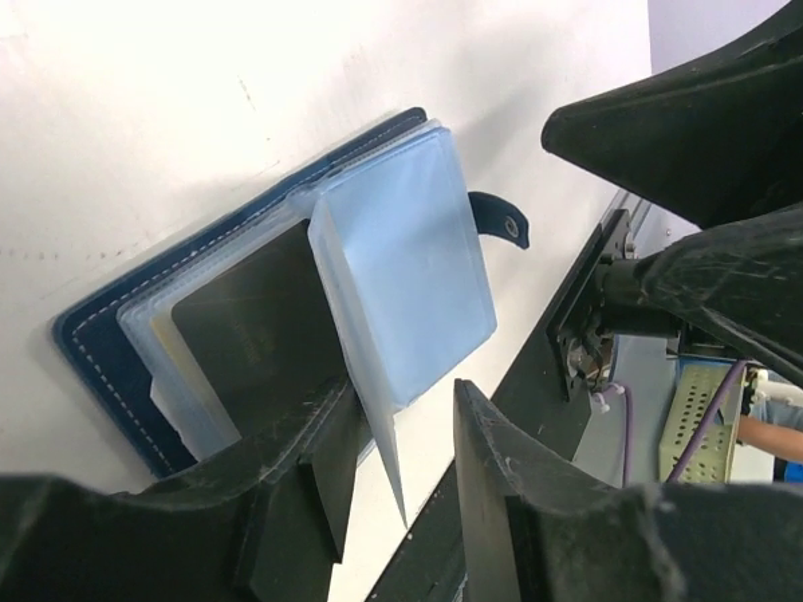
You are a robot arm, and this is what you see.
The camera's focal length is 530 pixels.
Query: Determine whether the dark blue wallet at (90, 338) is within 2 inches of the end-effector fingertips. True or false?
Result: false
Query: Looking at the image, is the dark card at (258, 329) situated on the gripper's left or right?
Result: left
